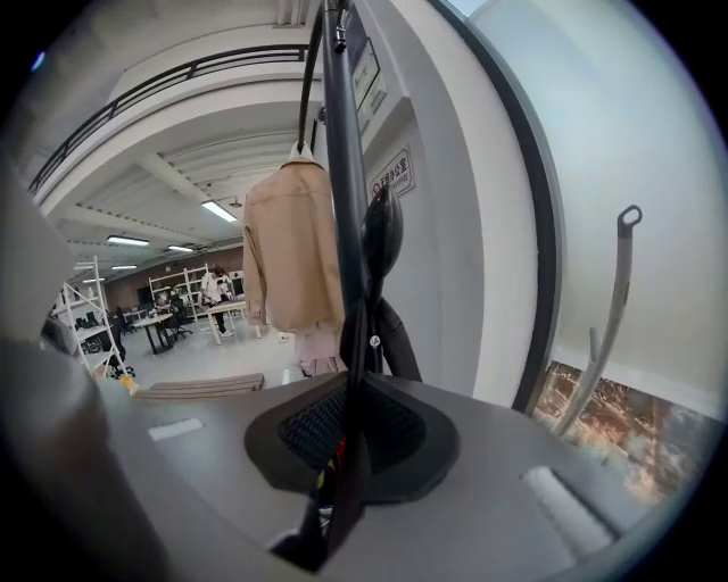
nearest pick (the spot at pixel 321,259, the spot at pixel 356,343): the spot at pixel 356,343
distance camera to the spot at pixel 357,156: 0.112m
the spot at pixel 228,380 range from camera: 1.734m
